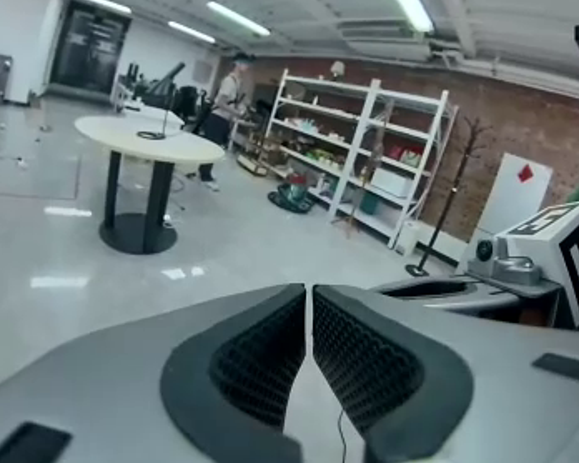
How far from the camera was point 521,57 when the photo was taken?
182.9 centimetres

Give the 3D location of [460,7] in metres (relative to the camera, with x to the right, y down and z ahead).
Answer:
(1.685, -2.065, 1.476)

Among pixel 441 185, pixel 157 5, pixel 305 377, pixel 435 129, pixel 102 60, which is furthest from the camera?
pixel 102 60

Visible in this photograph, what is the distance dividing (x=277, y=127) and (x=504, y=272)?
488.6 cm

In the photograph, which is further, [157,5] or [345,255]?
[157,5]

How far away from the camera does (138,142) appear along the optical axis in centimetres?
122.9

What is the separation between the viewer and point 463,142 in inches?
104.81

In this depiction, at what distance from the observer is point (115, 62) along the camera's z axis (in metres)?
4.51

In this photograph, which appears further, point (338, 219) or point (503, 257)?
point (338, 219)

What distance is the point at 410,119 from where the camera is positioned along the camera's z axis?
10.147 ft

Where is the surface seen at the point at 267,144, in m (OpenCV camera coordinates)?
(-0.439, -1.626, 4.504)

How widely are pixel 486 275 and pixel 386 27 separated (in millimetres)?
3516

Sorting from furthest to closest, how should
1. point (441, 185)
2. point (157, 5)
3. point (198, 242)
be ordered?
point (157, 5), point (441, 185), point (198, 242)

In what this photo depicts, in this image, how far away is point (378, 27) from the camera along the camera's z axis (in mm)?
2409

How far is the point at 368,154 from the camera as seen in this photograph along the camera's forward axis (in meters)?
3.05

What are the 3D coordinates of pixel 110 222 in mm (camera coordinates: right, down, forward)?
(-1295, -7, 1649)

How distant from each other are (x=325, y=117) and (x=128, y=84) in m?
3.95

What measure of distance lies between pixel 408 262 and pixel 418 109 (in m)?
2.06

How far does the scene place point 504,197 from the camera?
201.3cm

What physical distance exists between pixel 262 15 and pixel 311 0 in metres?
1.65

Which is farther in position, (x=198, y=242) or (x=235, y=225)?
(x=235, y=225)

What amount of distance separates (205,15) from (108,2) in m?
2.19

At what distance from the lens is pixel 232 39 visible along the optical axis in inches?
202.05
